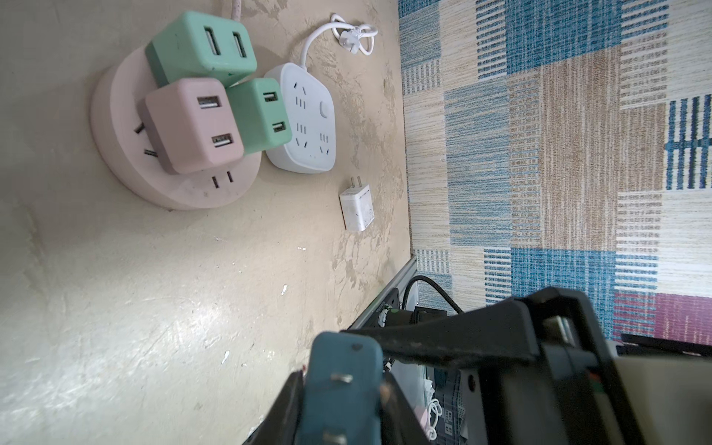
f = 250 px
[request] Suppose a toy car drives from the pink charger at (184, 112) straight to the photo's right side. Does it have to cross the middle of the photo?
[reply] Yes.
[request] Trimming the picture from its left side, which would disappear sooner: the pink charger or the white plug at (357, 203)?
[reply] The pink charger.
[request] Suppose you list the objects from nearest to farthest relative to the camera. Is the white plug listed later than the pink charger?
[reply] Yes.
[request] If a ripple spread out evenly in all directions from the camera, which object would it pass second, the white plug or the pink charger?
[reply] The white plug.
